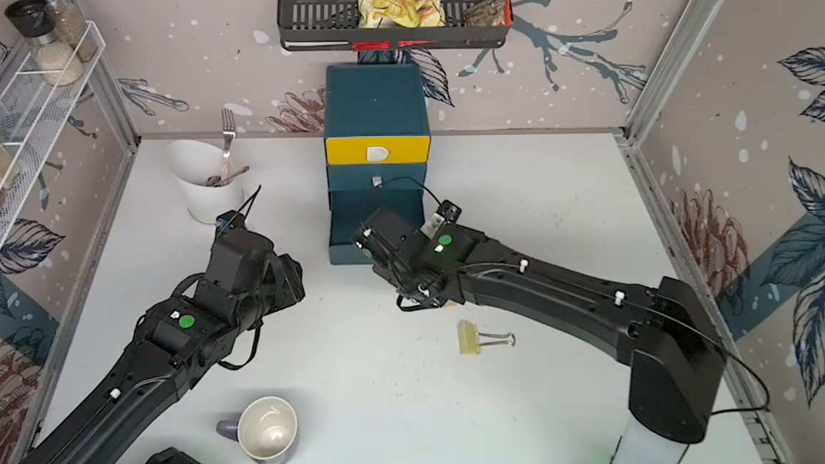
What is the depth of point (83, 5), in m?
1.014
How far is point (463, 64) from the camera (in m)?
1.160
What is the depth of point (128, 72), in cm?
114.1
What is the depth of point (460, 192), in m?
1.134
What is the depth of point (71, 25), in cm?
86.3
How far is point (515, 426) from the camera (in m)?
0.829
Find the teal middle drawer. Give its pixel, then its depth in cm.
(404, 176), 100.7 cm
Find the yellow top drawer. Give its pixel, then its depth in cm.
(380, 149), 93.7 cm
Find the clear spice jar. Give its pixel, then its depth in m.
(72, 27), 0.866 m
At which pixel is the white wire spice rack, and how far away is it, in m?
(30, 109), 0.842 m
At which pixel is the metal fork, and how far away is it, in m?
(228, 119), 1.043 m
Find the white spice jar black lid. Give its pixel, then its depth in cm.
(33, 18), 78.7 cm
